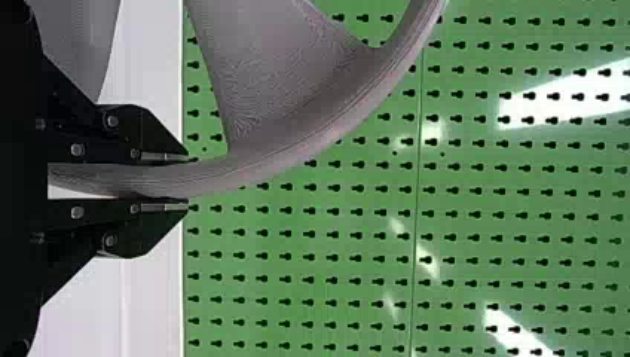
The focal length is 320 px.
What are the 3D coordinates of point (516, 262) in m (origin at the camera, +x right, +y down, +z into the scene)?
(0.433, 0.176, 0.689)

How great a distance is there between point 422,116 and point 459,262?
0.32m

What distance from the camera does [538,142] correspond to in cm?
67.0

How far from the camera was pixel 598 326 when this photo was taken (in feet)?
2.28

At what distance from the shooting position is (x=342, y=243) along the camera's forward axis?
685mm

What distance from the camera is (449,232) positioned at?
68.3cm

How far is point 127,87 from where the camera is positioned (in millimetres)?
486

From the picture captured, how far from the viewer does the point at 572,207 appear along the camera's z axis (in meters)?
0.68

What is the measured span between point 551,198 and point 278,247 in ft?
1.94

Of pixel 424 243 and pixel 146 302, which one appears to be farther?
pixel 424 243

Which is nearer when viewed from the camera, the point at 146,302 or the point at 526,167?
the point at 146,302

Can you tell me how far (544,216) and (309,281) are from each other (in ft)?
1.73

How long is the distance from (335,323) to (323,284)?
0.298 ft

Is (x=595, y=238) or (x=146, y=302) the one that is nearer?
(x=146, y=302)

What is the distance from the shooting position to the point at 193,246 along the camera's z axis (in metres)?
0.69

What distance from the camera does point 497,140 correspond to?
2.198 ft

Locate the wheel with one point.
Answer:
[297, 134]

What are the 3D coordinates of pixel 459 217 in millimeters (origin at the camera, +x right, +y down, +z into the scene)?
(305, 77, 681)
